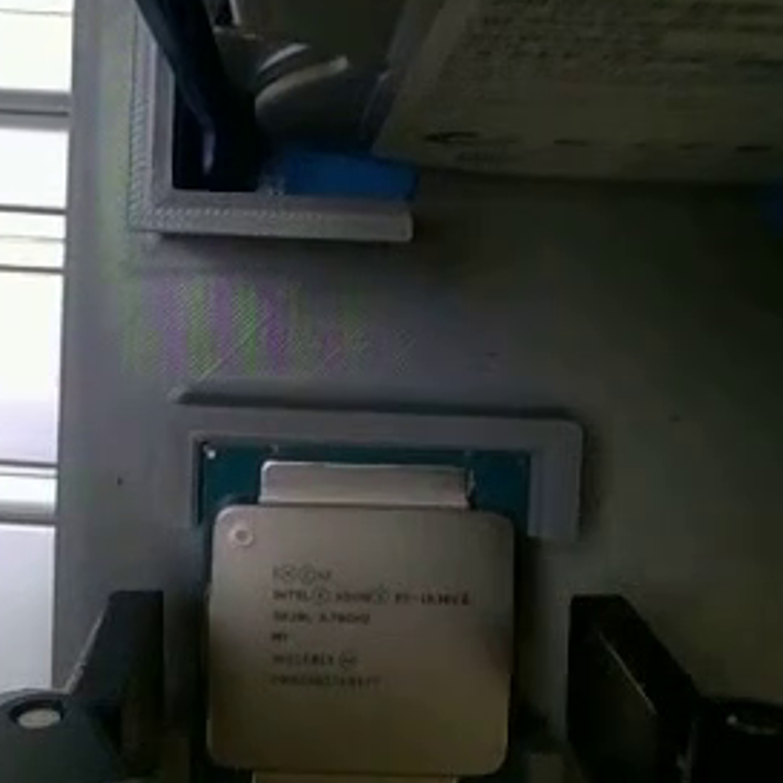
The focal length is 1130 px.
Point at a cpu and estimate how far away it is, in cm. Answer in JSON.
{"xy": [362, 643], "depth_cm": 15.1}
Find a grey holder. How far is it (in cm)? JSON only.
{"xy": [308, 328], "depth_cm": 16.4}
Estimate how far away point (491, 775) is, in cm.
15.5
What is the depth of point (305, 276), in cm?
16.4
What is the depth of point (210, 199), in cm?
12.7
